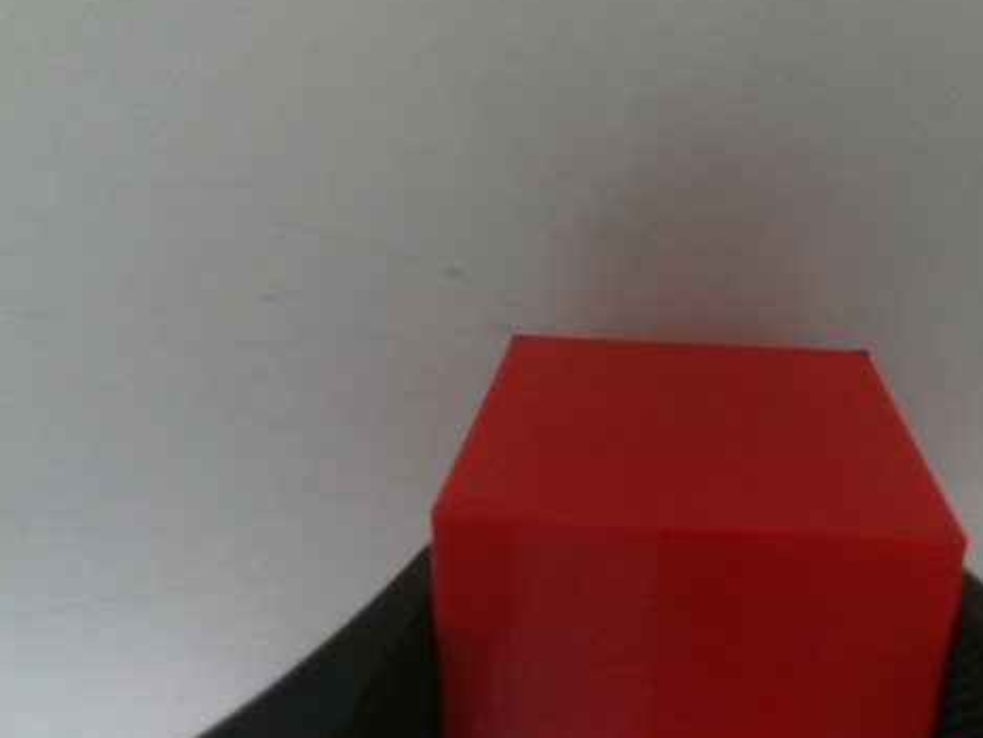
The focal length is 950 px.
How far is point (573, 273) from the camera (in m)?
0.144
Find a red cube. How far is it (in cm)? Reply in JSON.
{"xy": [692, 540], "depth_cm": 9.6}
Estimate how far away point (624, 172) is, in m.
0.138
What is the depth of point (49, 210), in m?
0.141
